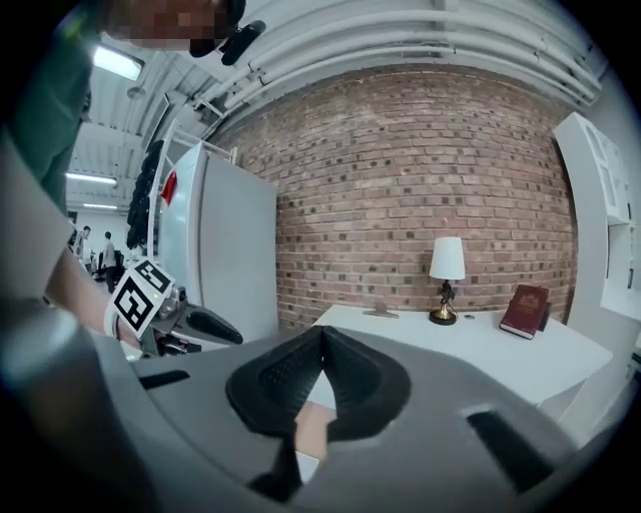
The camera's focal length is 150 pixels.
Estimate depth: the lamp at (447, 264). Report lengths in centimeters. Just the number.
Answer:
52
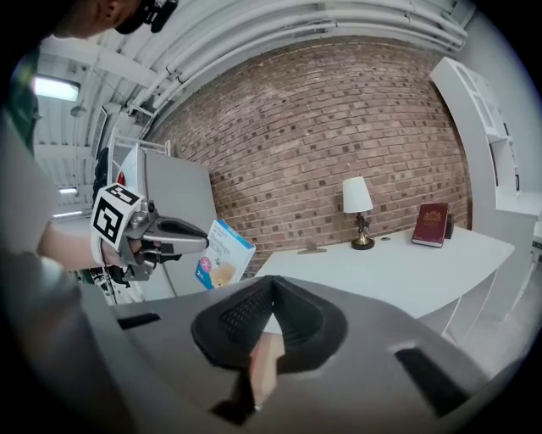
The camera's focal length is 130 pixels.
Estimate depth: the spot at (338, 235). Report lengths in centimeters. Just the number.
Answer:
77
